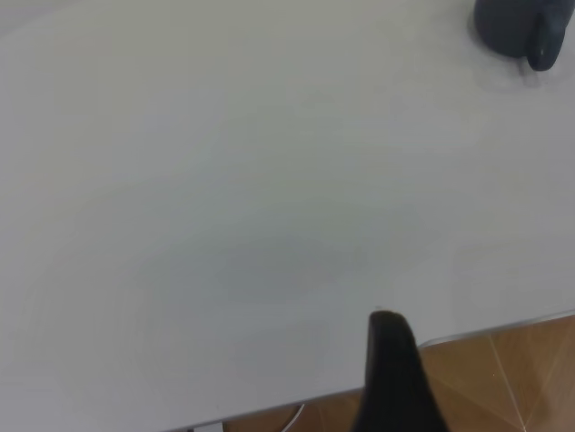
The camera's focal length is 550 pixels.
**Question:** What depth does the camera see the grey cup at 517,26 at?
[a] 22.4cm
[b] 73.5cm
[c] 33.3cm
[d] 49.5cm
**Answer:** d

**Question:** Tell me how far into the scene the point at 203,297 sits, measured from the camera.
[a] 45.5cm
[b] 32.4cm
[c] 23.0cm
**Answer:** a

**Question:** Give me the direct distance from the grey cup at 517,26 to the point at 283,77.
[a] 21.4cm
[b] 10.0cm
**Answer:** a

**Question:** Tell me the distance between the camera and the point at 515,223.
[a] 26.8cm
[b] 15.4cm
[c] 46.5cm
**Answer:** c

